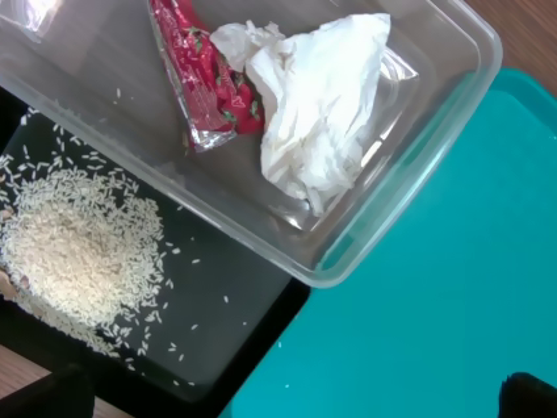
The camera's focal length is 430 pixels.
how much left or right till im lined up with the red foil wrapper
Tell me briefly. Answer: 5.7 cm left, roughly.
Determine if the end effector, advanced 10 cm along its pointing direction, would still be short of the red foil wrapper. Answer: Yes
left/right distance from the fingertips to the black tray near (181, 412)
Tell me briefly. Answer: About 10.6 cm left.
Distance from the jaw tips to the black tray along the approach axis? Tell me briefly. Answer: 20.6 cm ahead.
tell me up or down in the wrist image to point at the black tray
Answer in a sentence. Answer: Go down.
